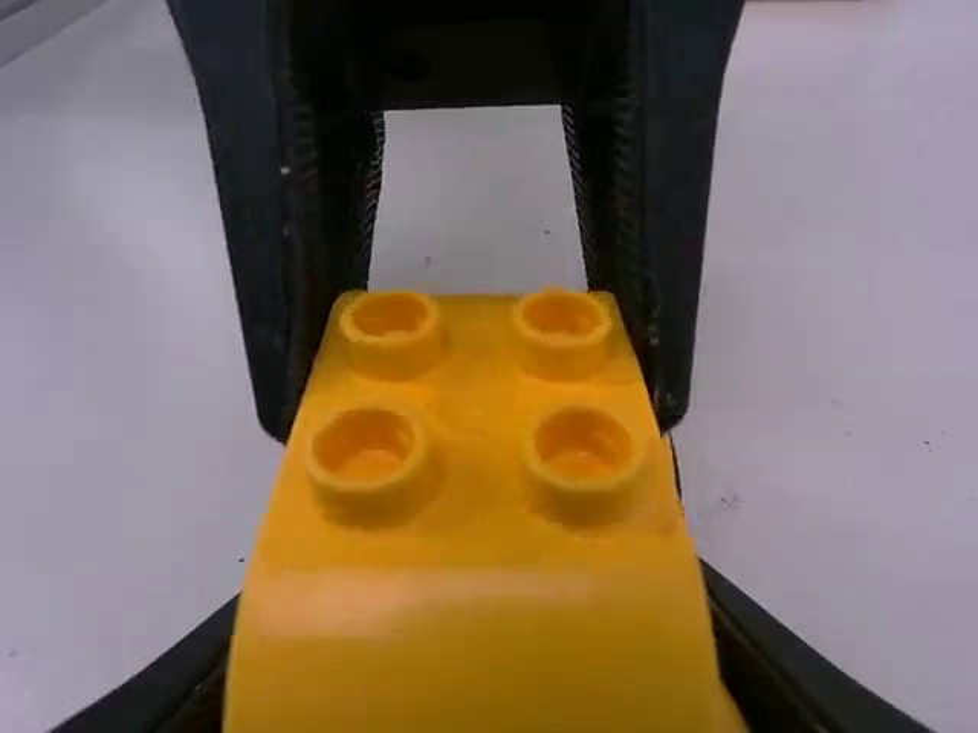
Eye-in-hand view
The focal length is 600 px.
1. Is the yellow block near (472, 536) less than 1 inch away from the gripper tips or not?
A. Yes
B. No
B.
